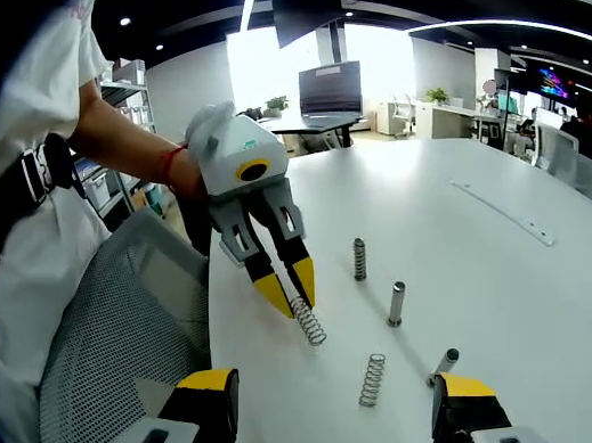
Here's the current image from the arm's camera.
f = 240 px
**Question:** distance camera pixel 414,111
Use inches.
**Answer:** It's about 146.9 inches away.

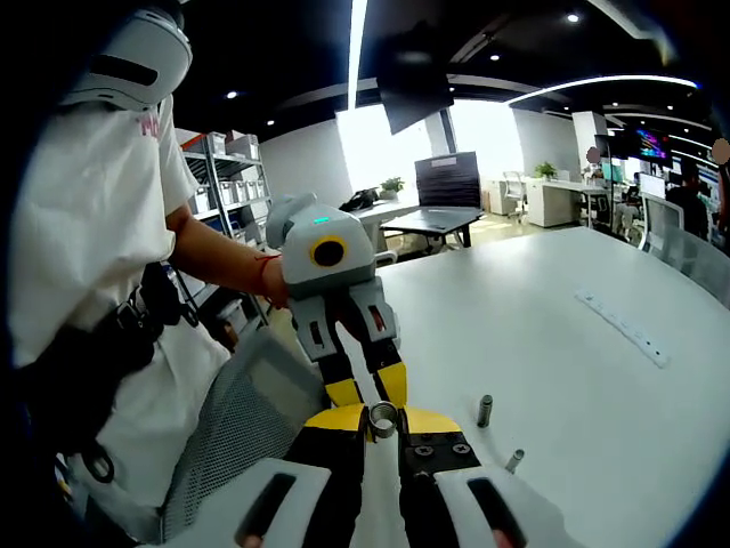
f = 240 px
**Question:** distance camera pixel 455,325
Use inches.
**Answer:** It's about 18.4 inches away.

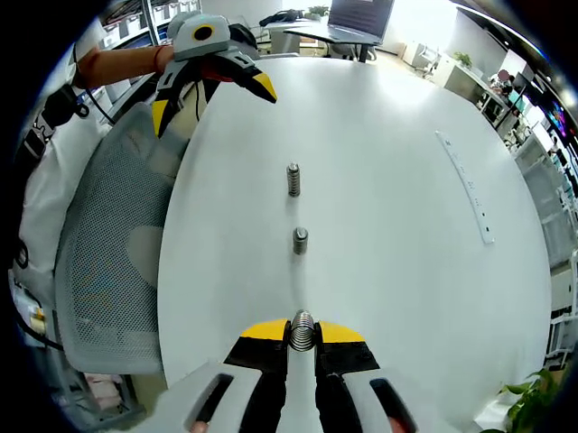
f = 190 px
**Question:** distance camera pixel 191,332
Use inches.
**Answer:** It's about 7.7 inches away.

